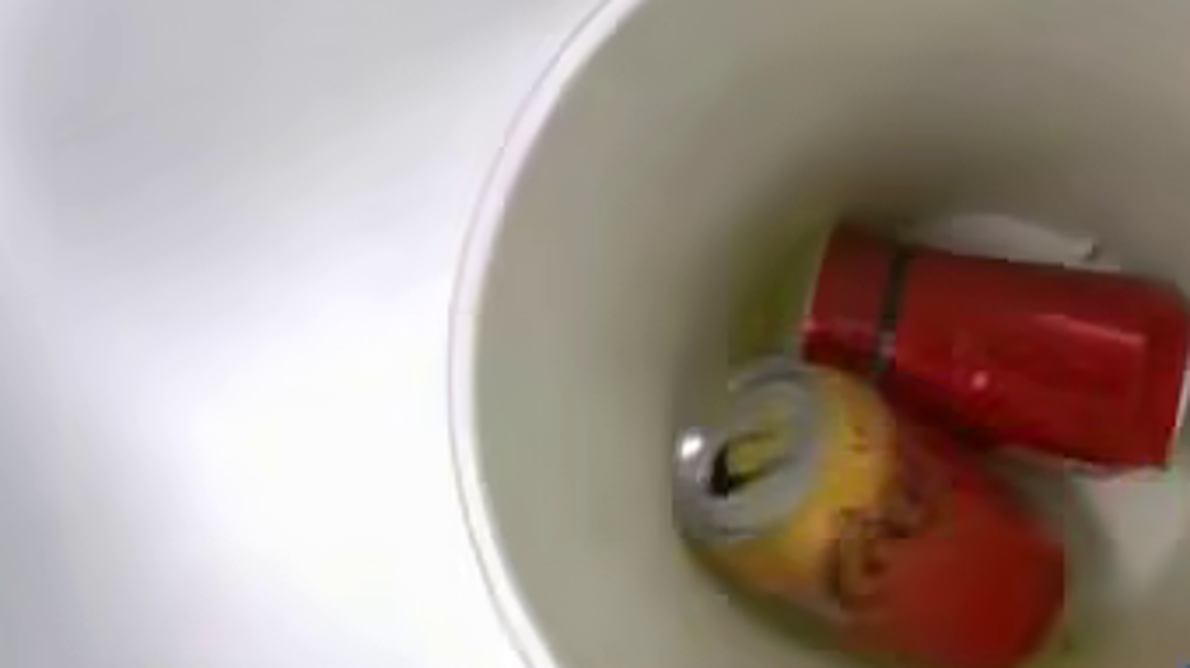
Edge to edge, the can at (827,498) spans 6.2cm.
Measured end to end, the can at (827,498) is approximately 12.3cm.
